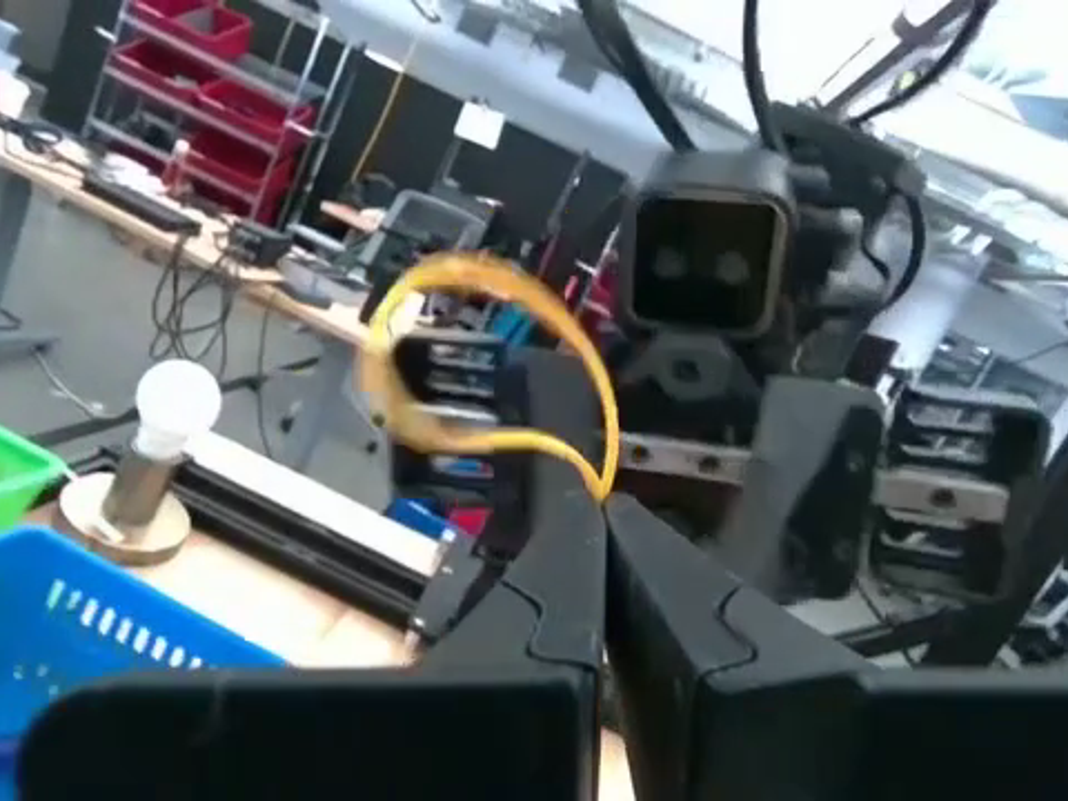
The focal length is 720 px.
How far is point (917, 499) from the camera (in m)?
0.194
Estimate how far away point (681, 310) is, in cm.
21.3
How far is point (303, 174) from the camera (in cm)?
456.6
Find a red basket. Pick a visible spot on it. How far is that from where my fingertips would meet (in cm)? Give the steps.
Where the fingertips would meet: at (602, 533), depth: about 11.0 cm
Red basket: at (254, 112), depth: about 443.1 cm
Ahead = object depth - fingertip depth = 443.1 - 11.0 = 432.1 cm
Right of the fingertips: about -174.8 cm
Down from the fingertips: about -184.3 cm
Distance = sqrt(ahead^2 + right^2 + down^2) = sqrt(432.1^2 + (-174.8)^2 + (-184.3)^2) = 501.2 cm
